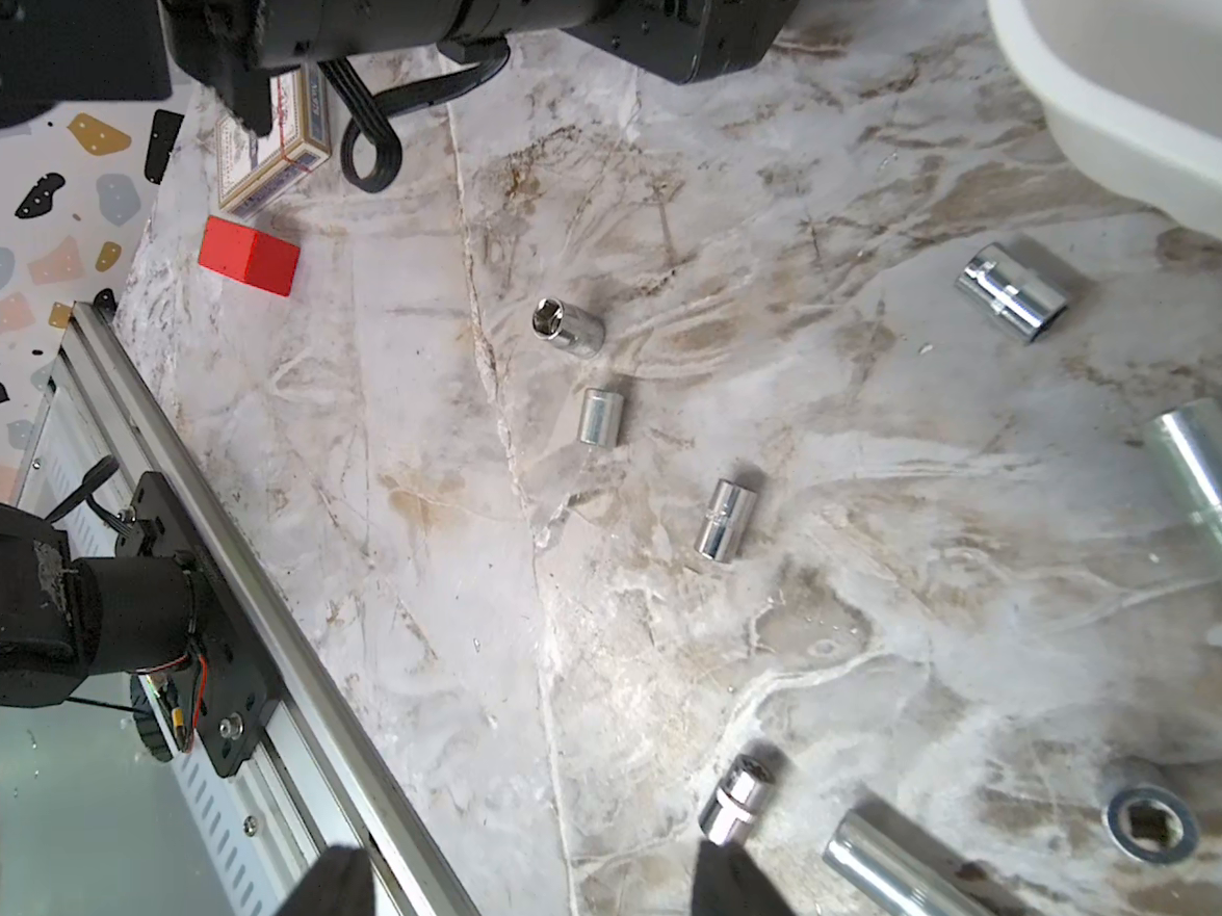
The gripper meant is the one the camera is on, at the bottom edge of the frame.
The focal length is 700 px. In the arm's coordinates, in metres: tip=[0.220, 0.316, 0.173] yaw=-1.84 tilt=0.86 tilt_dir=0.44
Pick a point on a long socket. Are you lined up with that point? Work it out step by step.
Long socket: at (917, 892)
Going straight down, the gripper lands at: (845, 723)
Error right in the image ≈ 0.020 m
Error up in the image ≈ -0.038 m
Image right, in the arm's axes = (cos(yaw), sin(yaw)) = (cos(-1.84), sin(-1.84)) = (-0.266, -0.964)
Image up, in the arm's axes = (-sin(yaw), cos(yaw)) = (0.964, -0.266)
Move = error right · image right + error up · image up = 0.020 · (-0.266, -0.964) + (-0.038) · (0.964, -0.266) = (-0.042, -0.009) m
New position = tip + move = (0.220, 0.316) + (-0.042, -0.009) = (0.178, 0.307) m
Length of the move = √((-0.042)² + (-0.009)²) = 0.043 m
Lined up (within 0.02 m)? 0.043 ≥ 0.02, so no
